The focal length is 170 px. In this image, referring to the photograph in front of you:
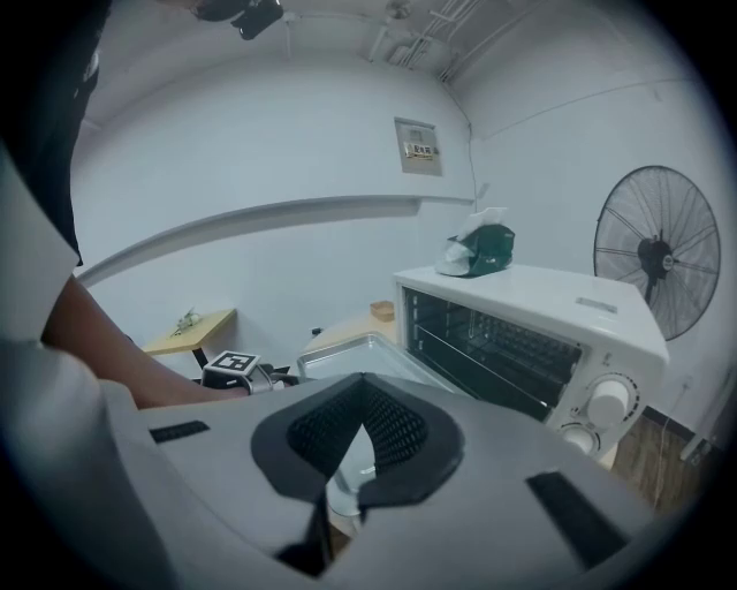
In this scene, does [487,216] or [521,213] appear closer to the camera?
[487,216]

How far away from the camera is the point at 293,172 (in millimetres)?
1063

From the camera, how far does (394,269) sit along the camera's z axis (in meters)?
1.596

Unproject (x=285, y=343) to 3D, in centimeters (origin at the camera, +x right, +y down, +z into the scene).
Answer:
(-74.0, 47.0, 146.3)

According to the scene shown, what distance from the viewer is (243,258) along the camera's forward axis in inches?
48.22

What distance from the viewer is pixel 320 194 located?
1.150 metres

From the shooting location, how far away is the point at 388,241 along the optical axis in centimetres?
152.6

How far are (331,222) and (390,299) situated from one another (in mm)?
874

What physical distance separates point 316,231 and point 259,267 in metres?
0.552

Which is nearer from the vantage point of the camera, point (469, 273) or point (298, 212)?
point (469, 273)

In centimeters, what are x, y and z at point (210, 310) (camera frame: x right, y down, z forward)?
(-136.1, 15.9, 121.1)

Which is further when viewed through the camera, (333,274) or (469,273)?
(333,274)

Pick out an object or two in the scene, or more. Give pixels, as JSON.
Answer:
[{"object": "wire rack", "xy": [484, 335]}]

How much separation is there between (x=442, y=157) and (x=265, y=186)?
1.579 meters

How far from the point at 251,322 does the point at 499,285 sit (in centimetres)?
165.9

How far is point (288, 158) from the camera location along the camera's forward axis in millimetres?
1029

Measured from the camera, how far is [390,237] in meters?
1.526

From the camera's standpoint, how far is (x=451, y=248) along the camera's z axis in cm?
26.3
